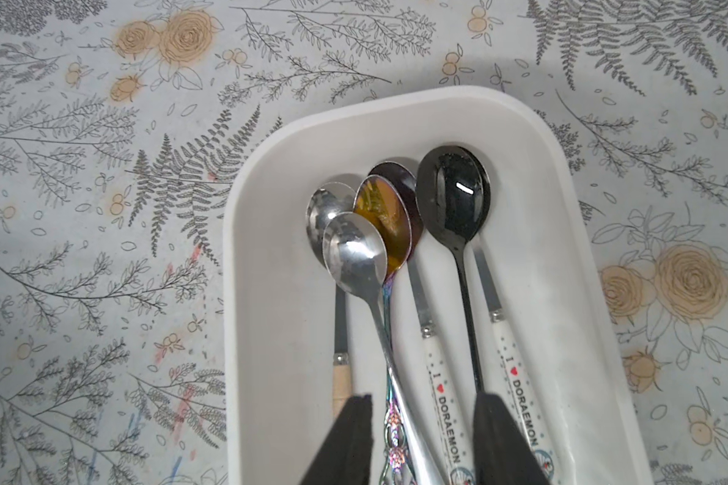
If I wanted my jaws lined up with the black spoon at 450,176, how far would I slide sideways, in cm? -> right: 1.4 centimetres
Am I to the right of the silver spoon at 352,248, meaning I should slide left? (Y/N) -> Y
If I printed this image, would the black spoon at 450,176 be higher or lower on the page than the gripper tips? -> higher
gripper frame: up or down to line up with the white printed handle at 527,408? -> down
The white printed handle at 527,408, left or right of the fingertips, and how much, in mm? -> right: 52 millimetres
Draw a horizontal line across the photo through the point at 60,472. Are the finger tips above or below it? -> above
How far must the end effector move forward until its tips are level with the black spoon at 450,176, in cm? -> 14.9 centimetres
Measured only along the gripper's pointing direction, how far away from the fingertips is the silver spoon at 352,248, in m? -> 0.128 metres
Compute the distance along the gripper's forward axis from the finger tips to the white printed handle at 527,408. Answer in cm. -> 7.7 centimetres
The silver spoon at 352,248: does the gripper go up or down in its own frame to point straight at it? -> down
